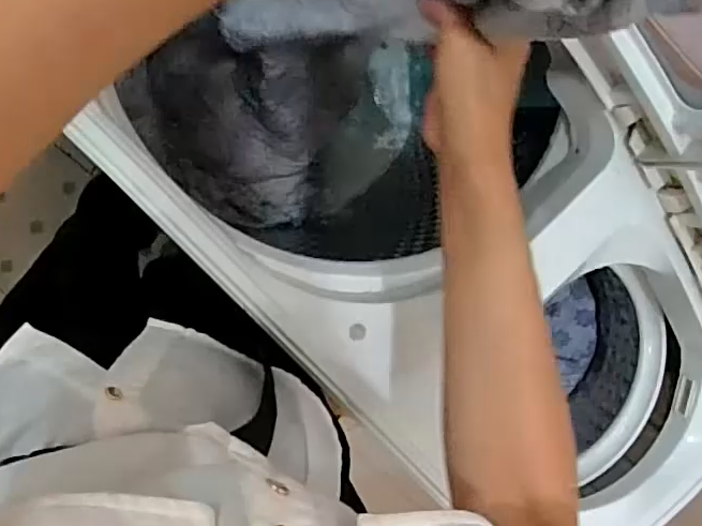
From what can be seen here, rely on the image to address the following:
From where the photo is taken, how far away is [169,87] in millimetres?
809

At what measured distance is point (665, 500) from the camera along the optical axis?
0.62m

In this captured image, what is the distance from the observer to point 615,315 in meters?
0.79

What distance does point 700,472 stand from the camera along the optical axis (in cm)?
62.4

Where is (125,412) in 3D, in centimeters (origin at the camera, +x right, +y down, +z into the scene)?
(-12.5, 8.2, 34.4)

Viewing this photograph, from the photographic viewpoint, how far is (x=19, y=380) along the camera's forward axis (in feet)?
1.22

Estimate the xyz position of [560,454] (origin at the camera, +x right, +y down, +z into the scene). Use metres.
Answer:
(0.125, 0.104, 0.361)

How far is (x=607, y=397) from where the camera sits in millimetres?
775

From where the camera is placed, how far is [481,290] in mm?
377

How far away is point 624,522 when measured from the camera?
24.27 inches

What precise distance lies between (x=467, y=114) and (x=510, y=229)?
7.0 centimetres

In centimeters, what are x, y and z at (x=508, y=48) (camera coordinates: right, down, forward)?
(9.7, -13.1, 37.5)

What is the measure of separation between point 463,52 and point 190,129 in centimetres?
54.0

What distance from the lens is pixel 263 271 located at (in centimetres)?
48.6
